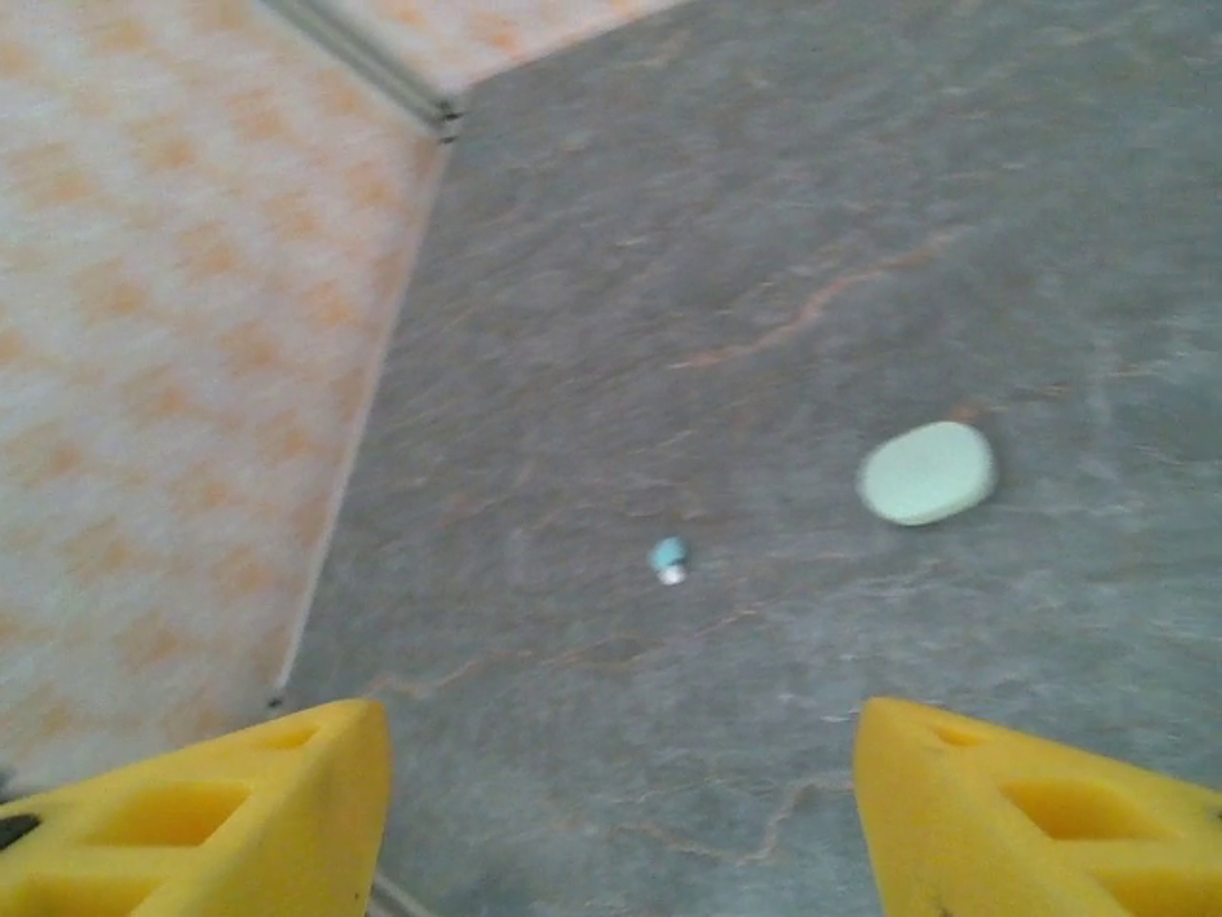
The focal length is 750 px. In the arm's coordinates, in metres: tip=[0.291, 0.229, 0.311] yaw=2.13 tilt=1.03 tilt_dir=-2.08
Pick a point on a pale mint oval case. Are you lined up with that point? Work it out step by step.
Pale mint oval case: at (928, 472)
Where the gripper would land if lowered straight down: (1067, 749)
Offset right in the image ~ -0.028 m
Offset up in the image ~ 0.120 m
Image right, in the arm's axes = (cos(yaw), sin(yaw)) = (cos(2.13), sin(2.13)) = (-0.531, 0.848)
Image up, in the arm's axes = (-sin(yaw), cos(yaw)) = (-0.848, -0.531)
Move = offset right * image right + offset up * image up = -0.028 * (-0.531, 0.848) + 0.120 * (-0.848, -0.531) = (-0.087, -0.087) m
Goal = tip + move = (0.291, 0.229) + (-0.087, -0.087) = (0.204, 0.142) m
Distance to move = sqrt((-0.087)**2 + (-0.087)**2) = 0.123 m
Lined up (within 0.02 m)? 0.123 >= 0.02, so no
